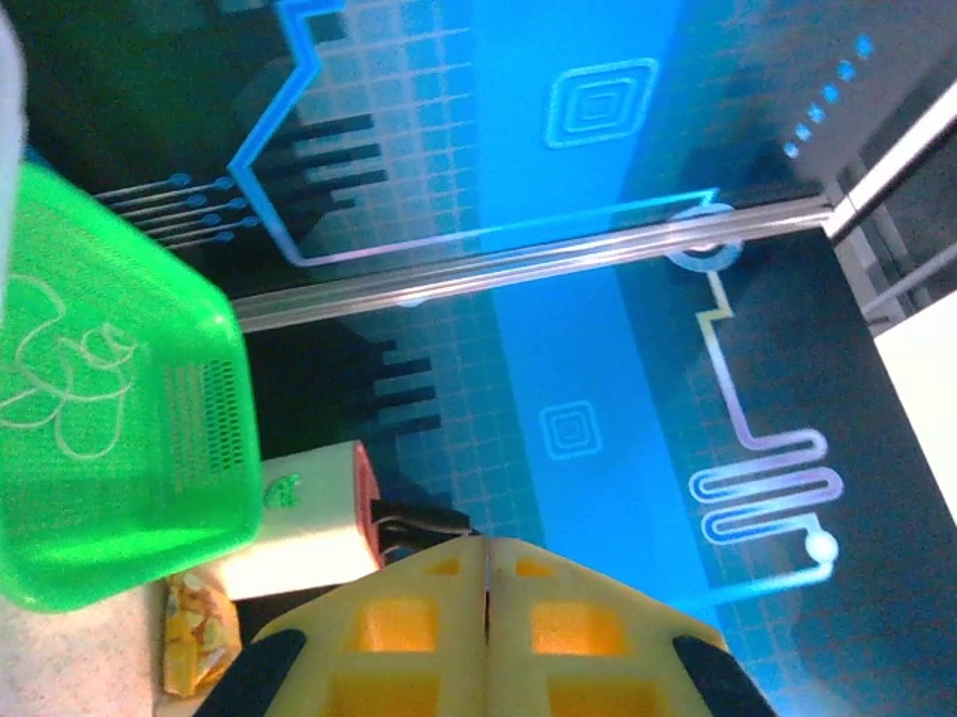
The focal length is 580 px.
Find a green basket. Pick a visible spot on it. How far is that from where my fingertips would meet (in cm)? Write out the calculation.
Where the fingertips would meet: at (486, 571), depth ~ 9.3 cm
Green basket: at (142, 510), depth ~ 55.8 cm
Forward = object depth - fingertip depth = 55.8 - 9.3 = 46.5 cm
Right of the fingertips ~ -32.6 cm
Down from the fingertips ~ 11.3 cm
Distance = sqrt(forward**2 + right**2 + down**2) = sqrt(46.5**2 + (-32.6)**2 + 11.3**2) = 57.9 cm
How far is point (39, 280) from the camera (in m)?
0.445
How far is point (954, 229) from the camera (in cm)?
256.8
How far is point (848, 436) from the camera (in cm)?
78.6
